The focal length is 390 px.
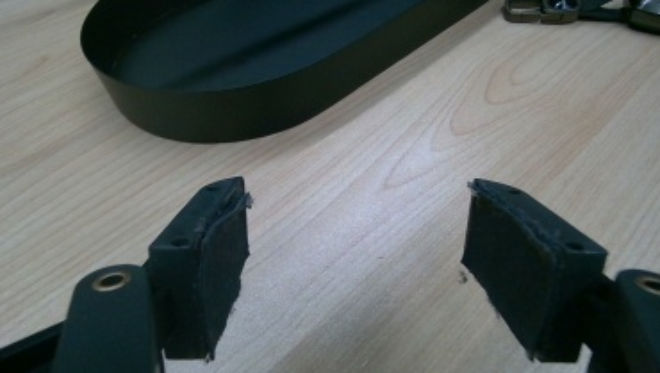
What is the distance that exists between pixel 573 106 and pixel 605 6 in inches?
4.16

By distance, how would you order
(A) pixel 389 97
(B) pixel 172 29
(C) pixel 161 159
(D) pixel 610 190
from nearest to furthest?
(D) pixel 610 190 < (C) pixel 161 159 < (A) pixel 389 97 < (B) pixel 172 29

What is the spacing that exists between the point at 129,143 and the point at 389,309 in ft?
0.478

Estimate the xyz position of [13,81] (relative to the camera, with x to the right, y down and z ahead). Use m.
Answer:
(-0.190, -0.063, 0.225)

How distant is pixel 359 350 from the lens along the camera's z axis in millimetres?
125

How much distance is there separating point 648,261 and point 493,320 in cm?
6.3

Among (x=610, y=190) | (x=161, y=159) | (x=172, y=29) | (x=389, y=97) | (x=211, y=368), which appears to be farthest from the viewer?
(x=172, y=29)

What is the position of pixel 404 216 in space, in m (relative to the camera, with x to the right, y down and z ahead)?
(0.030, 0.012, 0.156)

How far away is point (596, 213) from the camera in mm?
153

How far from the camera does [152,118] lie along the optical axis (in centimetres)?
17.9

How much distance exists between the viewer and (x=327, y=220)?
0.156 meters

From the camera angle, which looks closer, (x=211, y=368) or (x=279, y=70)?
(x=211, y=368)

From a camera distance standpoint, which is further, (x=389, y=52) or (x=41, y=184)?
(x=389, y=52)

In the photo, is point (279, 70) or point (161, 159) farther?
point (279, 70)

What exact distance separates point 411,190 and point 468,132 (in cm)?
4.5

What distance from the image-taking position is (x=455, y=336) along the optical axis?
5.00 inches

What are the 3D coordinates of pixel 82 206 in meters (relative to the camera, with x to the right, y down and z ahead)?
(-0.107, 0.009, 0.165)

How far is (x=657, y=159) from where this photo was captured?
0.168 metres

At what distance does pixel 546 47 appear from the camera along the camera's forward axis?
0.221 metres

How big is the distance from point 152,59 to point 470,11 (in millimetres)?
199

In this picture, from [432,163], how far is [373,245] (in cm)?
5.0

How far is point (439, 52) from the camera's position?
22.3cm

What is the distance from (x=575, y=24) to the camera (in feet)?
0.771
